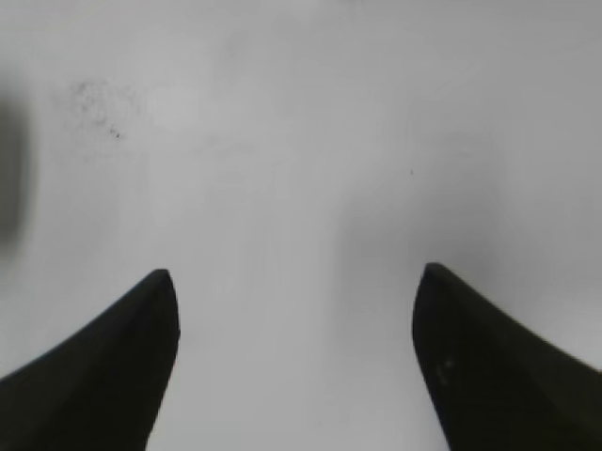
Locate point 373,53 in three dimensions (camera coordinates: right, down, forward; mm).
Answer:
(53, -117, 349)

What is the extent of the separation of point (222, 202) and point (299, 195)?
2.39 inches

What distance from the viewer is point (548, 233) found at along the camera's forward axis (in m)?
0.36

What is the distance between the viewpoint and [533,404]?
68 millimetres

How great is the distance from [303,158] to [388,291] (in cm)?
12.4

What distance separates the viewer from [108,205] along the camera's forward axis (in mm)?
364

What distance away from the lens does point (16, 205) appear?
36.6 centimetres

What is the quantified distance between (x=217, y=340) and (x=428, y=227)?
189 millimetres

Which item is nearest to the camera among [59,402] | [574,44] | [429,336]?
[59,402]

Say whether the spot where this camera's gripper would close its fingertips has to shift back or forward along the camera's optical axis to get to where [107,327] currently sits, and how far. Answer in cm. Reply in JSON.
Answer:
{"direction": "back", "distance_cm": 3.3}

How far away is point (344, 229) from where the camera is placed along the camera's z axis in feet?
1.18

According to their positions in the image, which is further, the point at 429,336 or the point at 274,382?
the point at 274,382

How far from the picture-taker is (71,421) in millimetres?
66

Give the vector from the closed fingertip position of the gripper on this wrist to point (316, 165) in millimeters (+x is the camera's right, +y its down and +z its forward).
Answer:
(12, -59, 236)

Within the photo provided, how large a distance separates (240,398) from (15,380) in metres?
0.33

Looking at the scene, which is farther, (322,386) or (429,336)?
(322,386)

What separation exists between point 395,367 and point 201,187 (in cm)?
20.9

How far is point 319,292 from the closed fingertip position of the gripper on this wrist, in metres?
0.25

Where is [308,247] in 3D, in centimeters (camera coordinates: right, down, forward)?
(0.5, 3.1, 36.2)

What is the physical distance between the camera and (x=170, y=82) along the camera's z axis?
355 millimetres

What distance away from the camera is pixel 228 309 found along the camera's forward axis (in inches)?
14.49

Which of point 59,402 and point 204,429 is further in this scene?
point 204,429

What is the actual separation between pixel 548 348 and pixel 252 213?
293 millimetres

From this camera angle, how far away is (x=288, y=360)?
37.0 centimetres

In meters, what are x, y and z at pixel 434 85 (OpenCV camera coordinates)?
(0.099, -0.092, 0.349)

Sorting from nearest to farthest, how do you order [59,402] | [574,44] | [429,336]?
[59,402] → [429,336] → [574,44]

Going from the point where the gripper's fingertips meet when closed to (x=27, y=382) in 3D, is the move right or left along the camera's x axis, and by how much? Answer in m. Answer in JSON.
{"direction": "left", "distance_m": 0.041}
